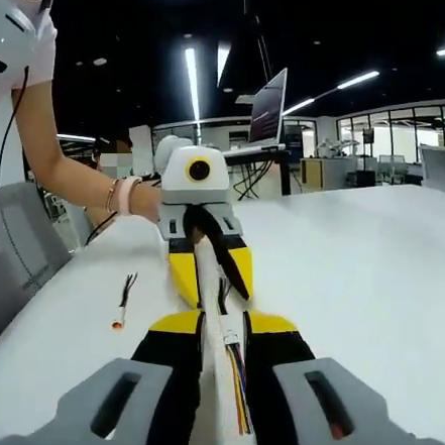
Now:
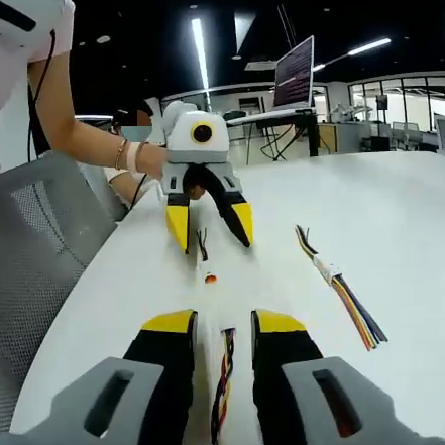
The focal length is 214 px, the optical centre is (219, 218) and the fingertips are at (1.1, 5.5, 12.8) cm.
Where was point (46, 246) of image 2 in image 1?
[9, 266]
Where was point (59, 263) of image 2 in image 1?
[18, 282]
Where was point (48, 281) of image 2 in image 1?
[7, 296]
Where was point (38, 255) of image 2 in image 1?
[1, 272]
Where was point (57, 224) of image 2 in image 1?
[19, 247]
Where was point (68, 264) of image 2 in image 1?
[26, 284]
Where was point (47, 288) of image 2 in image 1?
[6, 301]
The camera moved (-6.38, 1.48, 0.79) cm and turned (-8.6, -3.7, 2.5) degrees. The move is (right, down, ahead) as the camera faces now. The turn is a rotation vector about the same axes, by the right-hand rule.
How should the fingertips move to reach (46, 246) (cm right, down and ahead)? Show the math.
Same point in image 1: (9, 266)
Lens distortion: too large to triangulate
Depth by eye ≈ 18.9 cm
Right of the camera ≈ -20.4 cm
Down from the camera ≈ 3.4 cm
Offset = (right, down, depth) - fingertips = (-20.4, 3.4, 18.9) - (1.1, 5.5, 12.8) = (-21.5, -2.1, 6.1) cm
Between the fingers? no
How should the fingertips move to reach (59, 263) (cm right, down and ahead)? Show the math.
Same point in image 1: (18, 282)
Lens distortion: too large to triangulate
Depth by eye ≈ 19.5 cm
Right of the camera ≈ -18.9 cm
Down from the camera ≈ 5.4 cm
Offset = (right, down, depth) - fingertips = (-18.9, 5.4, 19.5) - (1.1, 5.5, 12.8) = (-20.0, -0.1, 6.7) cm
Between the fingers? no
